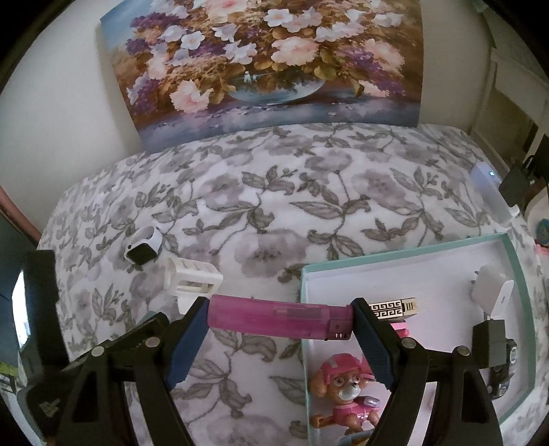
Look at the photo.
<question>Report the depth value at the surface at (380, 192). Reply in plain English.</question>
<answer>It's roughly 24.2 centimeters from the lens.</answer>
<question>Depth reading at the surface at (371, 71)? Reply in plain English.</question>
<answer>Depth: 24.9 centimeters.</answer>
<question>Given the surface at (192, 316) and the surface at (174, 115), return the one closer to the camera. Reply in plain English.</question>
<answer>The surface at (192, 316) is closest.</answer>
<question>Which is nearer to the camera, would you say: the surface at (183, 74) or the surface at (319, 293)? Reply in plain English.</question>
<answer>The surface at (319, 293) is closest.</answer>
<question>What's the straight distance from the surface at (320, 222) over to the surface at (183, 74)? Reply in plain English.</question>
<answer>35.2 centimeters</answer>
